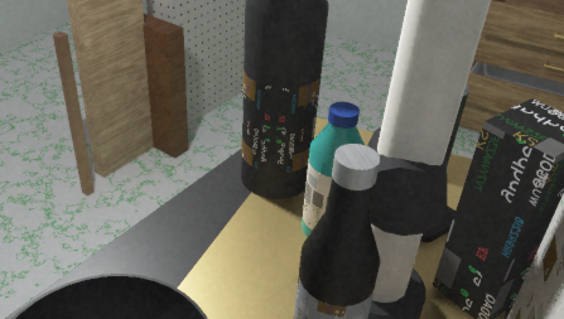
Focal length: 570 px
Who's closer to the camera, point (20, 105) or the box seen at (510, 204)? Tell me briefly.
The box seen at (510, 204) is the nearer one.

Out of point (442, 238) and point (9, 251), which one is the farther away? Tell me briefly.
I'd go with point (9, 251).

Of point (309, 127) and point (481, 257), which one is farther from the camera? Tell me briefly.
point (309, 127)

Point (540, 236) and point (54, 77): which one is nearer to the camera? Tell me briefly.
point (540, 236)

